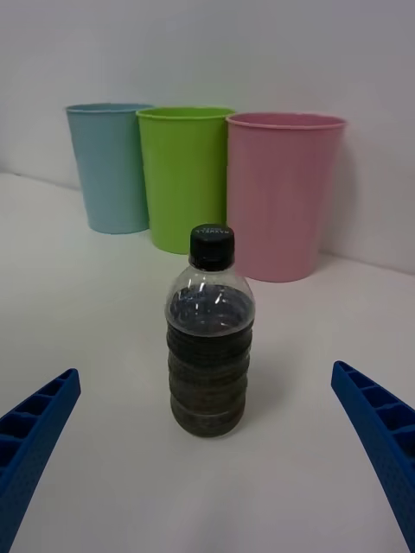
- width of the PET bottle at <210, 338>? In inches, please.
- Something like 2.5 inches.
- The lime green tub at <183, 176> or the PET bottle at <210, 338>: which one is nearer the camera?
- That's the PET bottle.
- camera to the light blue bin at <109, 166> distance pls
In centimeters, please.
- 60.7 centimeters.
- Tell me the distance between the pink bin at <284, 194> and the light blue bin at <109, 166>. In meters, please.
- 0.329 meters or so.
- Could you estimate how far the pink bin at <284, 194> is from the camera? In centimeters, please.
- 45.5 centimeters or so.
